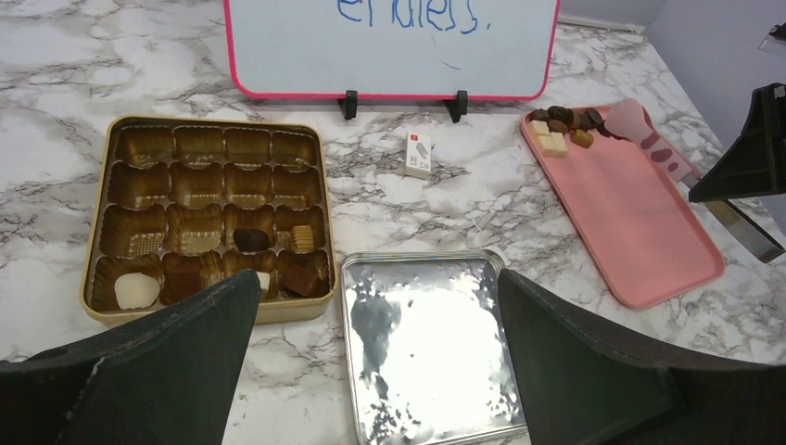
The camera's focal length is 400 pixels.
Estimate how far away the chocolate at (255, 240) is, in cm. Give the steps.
Real size ≈ 3.1 cm
Endpoints: (234, 240), (268, 240)
Size in the image = 268 - 234 = 34 px
Depth = focal length · real size / size in the image = 400 · 3.1 / 34 = 36.5 cm
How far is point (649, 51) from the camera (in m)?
0.816
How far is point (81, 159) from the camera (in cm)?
37.4
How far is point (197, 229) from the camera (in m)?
0.358
